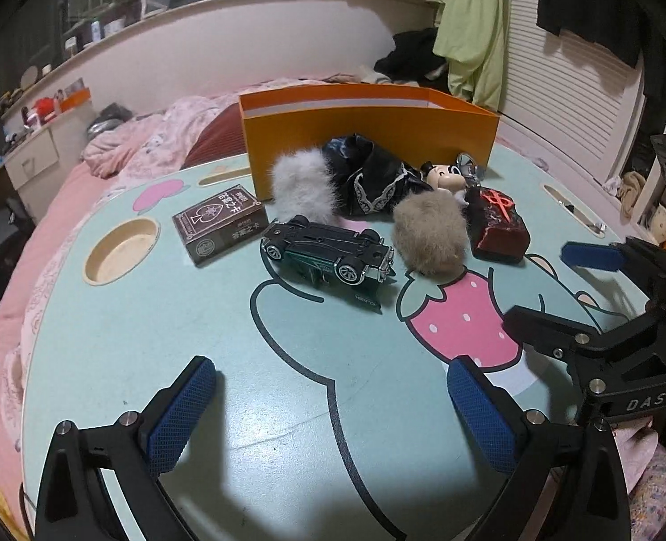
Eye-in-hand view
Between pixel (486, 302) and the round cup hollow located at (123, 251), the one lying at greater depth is the round cup hollow located at (123, 251).
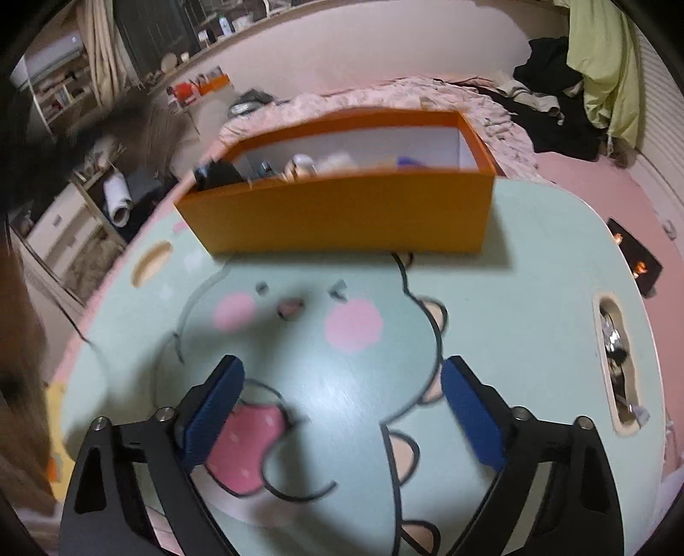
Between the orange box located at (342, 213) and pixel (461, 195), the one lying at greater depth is the orange box located at (342, 213).
